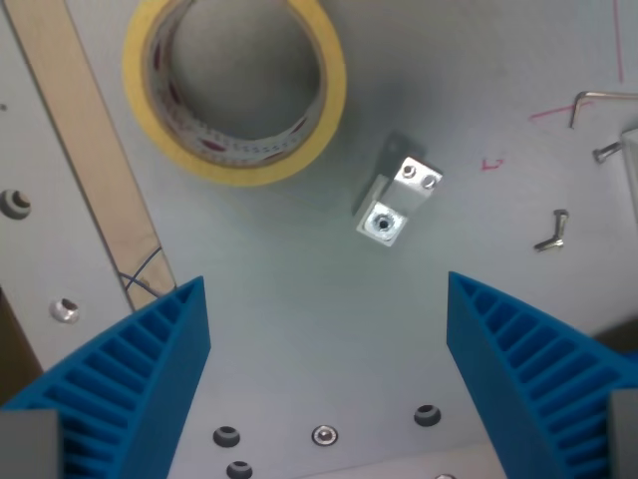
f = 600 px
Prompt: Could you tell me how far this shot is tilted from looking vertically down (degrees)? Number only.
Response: 23

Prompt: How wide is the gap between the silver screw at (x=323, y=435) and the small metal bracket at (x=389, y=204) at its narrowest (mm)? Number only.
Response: 148

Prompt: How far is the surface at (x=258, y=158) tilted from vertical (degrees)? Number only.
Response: 2

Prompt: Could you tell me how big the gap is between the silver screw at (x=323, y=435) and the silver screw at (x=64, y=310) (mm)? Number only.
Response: 171

